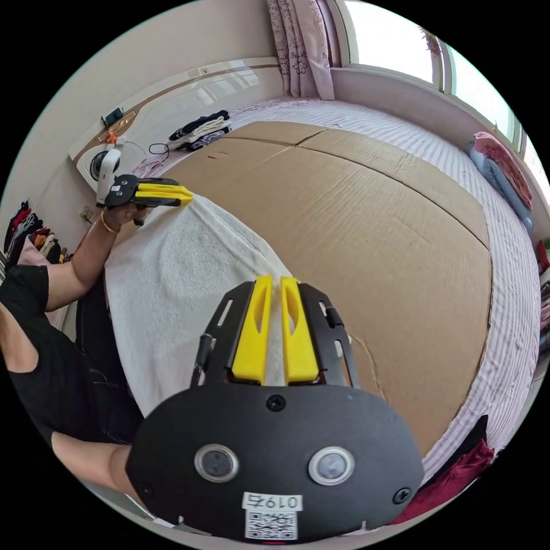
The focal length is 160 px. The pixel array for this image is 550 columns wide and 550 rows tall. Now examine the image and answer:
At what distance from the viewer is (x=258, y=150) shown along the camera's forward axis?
1.501 feet

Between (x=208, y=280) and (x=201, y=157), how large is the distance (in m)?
0.65

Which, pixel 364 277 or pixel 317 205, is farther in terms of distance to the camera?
pixel 317 205

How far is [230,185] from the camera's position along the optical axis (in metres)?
0.38

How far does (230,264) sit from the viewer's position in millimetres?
250

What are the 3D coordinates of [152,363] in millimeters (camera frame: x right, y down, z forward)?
(-215, 147, 204)

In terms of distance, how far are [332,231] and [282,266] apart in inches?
4.38

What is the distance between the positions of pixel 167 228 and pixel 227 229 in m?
0.19

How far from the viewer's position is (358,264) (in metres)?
0.23

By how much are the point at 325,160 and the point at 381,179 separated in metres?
0.16

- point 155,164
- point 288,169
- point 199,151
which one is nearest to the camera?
point 288,169

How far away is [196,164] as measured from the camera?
0.51 m

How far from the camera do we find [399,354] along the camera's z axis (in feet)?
0.53

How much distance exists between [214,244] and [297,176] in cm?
26.1

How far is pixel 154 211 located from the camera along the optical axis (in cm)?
38.0

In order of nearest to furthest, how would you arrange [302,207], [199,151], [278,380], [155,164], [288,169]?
1. [278,380]
2. [302,207]
3. [288,169]
4. [199,151]
5. [155,164]

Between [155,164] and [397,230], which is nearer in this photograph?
[397,230]

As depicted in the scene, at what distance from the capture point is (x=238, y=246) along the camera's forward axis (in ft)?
0.85

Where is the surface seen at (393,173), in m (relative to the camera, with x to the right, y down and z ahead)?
(0.321, -0.285, 0.313)

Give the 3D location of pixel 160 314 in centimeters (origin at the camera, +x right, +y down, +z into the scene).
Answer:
(-20.9, 6.6, 24.2)

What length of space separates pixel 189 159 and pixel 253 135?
0.32m

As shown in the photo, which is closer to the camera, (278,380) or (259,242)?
(278,380)

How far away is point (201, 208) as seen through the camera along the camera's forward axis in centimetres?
32.6
